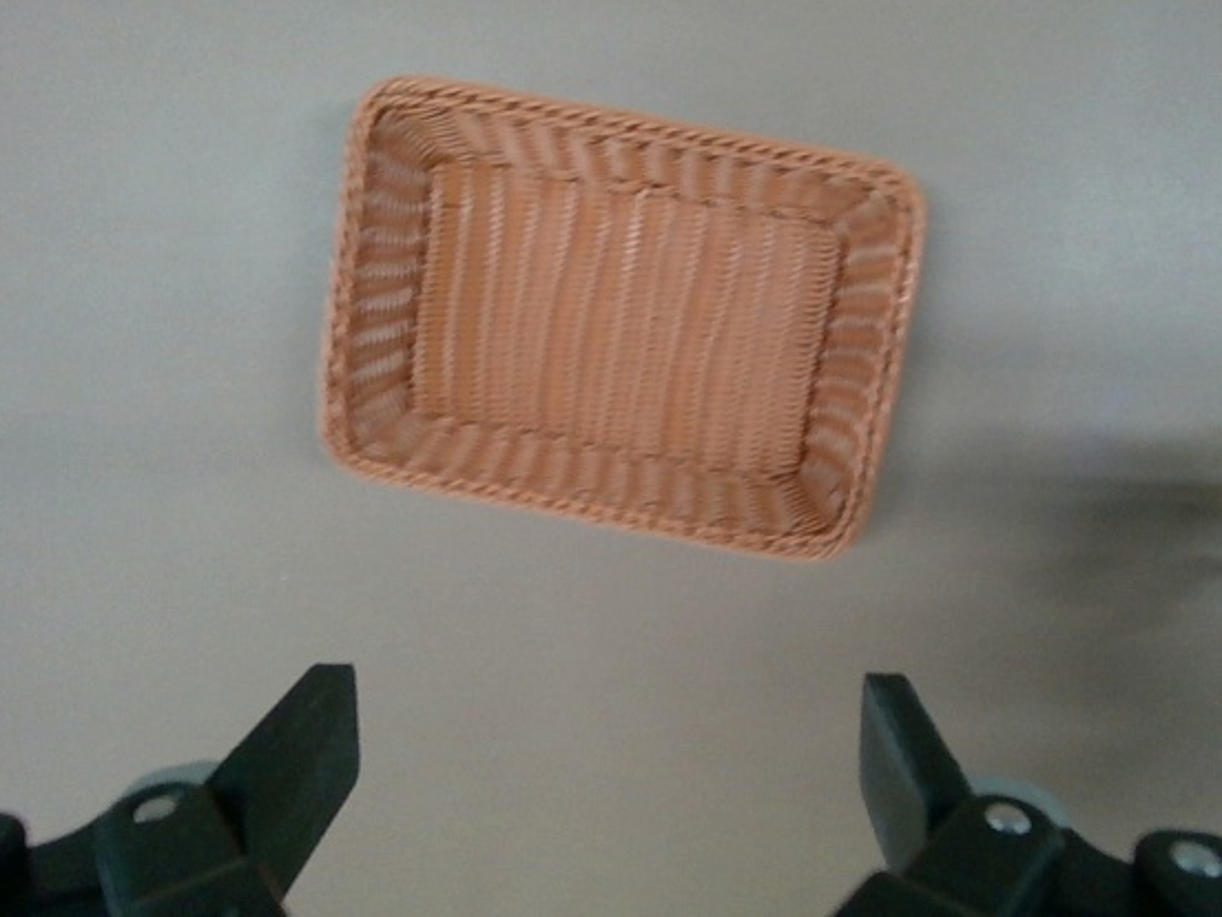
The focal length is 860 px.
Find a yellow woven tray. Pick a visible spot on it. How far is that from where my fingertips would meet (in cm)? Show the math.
Where the fingertips would meet: pixel (610, 719), depth ≈ 16.4 cm
Yellow woven tray: pixel (609, 317), depth ≈ 57.3 cm
Forward = object depth - fingertip depth = 57.3 - 16.4 = 40.9 cm
Right of the fingertips ≈ -2.6 cm
Down from the fingertips ≈ -11.4 cm
Distance = sqrt(forward^2 + right^2 + down^2) = sqrt(40.9^2 + (-2.6)^2 + (-11.4)^2) = 42.5 cm
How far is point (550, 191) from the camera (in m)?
0.562
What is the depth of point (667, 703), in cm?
61.6
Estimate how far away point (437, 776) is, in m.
0.630
